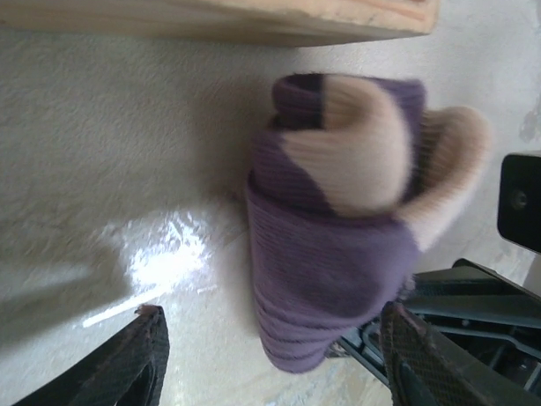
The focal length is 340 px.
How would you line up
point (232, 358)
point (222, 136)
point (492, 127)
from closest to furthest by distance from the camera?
point (222, 136) < point (232, 358) < point (492, 127)

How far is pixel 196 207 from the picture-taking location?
112 mm

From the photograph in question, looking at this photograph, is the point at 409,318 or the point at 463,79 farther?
the point at 463,79

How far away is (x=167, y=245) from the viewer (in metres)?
0.109

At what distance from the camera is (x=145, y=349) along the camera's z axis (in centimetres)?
8.0

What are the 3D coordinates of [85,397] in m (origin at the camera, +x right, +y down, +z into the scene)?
(-0.032, 0.033, 0.058)

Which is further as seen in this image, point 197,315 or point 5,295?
point 197,315

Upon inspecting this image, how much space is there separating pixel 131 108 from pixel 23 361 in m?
0.075

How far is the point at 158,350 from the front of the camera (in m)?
0.086

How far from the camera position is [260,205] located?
92 millimetres

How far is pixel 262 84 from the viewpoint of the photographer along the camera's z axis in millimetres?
114

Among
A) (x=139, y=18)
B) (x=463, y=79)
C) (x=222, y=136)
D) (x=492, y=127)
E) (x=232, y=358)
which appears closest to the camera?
(x=139, y=18)

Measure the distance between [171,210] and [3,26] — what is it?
0.059 meters

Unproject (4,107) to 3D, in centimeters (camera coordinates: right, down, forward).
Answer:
(-6.0, -2.1, 7.6)

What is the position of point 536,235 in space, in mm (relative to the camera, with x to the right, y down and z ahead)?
(114, 14, 146)

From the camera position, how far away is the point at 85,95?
0.084 meters

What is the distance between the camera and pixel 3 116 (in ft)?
0.249

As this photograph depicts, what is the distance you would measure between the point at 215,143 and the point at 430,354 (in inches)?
3.20

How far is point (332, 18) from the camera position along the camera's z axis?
0.063 m

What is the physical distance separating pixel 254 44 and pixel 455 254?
0.218m

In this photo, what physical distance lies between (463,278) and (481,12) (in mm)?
143

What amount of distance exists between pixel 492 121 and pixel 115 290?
24.7cm

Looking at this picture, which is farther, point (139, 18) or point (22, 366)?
point (22, 366)
